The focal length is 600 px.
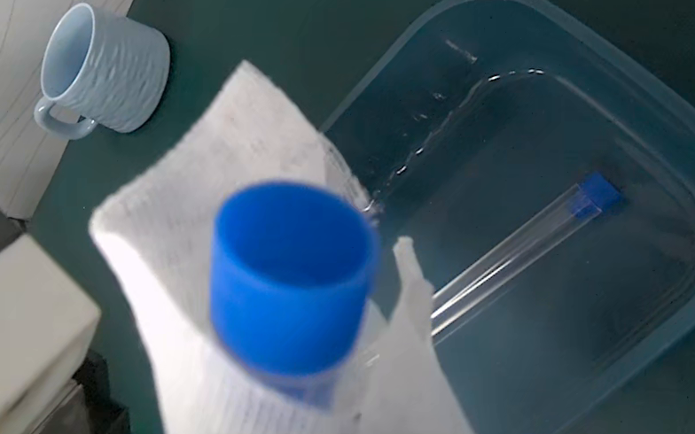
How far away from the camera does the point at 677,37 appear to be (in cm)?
31.1

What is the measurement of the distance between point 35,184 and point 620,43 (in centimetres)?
59.8

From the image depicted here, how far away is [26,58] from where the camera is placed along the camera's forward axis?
0.575 metres

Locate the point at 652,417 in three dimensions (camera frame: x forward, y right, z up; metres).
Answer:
(0.295, 0.118, -0.072)

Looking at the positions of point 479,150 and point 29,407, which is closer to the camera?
point 29,407

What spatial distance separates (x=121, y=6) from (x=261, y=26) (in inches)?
9.88

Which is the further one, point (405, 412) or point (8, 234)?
point (8, 234)

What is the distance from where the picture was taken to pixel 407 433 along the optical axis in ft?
0.247

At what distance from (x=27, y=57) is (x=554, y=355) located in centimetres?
54.8

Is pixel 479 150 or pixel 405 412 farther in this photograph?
pixel 479 150

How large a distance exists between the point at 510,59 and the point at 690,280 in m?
0.123

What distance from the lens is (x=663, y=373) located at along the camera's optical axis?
0.295 meters

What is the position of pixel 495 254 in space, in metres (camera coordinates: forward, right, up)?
(0.337, 0.071, -0.015)

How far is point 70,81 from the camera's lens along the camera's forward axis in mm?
499

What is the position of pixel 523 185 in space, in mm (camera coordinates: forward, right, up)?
(334, 85, 18)

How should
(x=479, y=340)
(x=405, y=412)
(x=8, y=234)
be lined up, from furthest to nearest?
(x=479, y=340), (x=8, y=234), (x=405, y=412)

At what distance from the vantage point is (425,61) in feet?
1.045

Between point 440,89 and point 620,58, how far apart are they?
0.097 metres

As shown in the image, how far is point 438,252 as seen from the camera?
0.352 meters

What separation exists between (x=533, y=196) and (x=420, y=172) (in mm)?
62

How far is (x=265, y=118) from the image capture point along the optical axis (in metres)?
0.095

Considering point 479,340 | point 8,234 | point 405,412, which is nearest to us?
point 405,412

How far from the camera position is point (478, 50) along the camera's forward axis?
0.328 m
